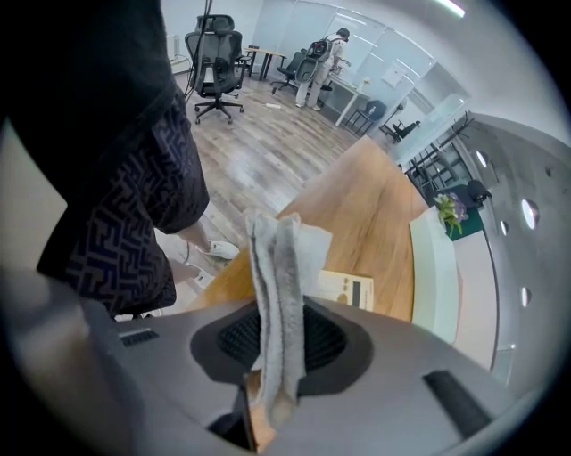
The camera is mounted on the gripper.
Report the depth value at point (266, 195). It's roughly 111 cm from the lens.
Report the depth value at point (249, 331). It's roughly 8 cm from the lens.
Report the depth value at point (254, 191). It's roughly 109 cm from the lens.
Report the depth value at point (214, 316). It's roughly 7 cm from the lens.
